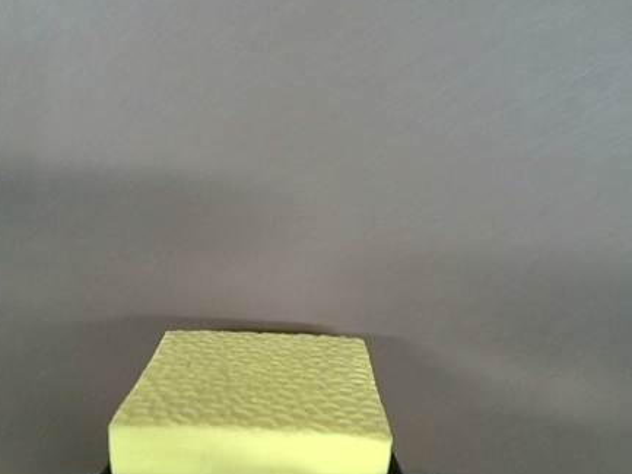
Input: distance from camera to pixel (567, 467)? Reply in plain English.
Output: That's 20.3 cm.
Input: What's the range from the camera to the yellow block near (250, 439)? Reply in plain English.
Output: Looks like 11.3 cm.
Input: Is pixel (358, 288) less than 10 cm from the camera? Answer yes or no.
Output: No
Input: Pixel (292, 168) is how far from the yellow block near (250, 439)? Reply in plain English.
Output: It comes to 9.6 cm.
